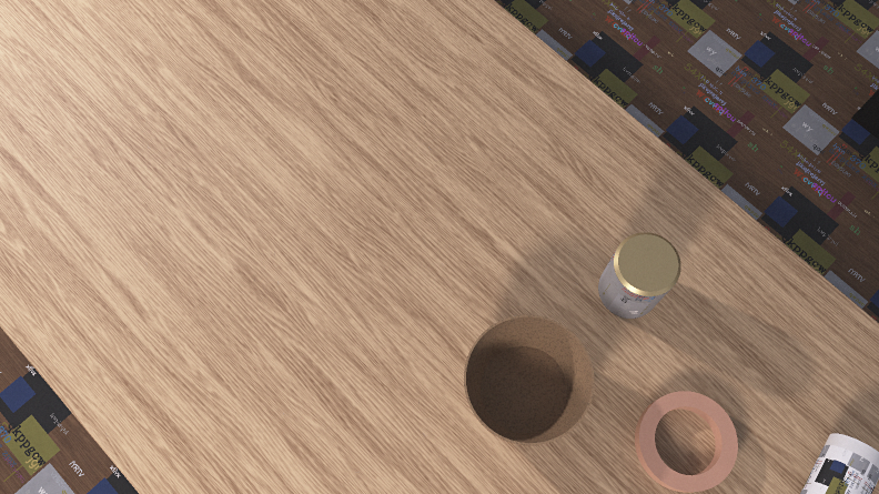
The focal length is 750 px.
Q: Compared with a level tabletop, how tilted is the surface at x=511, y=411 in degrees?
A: 0°.
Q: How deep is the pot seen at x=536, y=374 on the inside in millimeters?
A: 77 mm.
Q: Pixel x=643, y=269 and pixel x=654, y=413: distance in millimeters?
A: 170 mm.
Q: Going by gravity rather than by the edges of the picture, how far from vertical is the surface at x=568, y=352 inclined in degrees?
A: 14°.
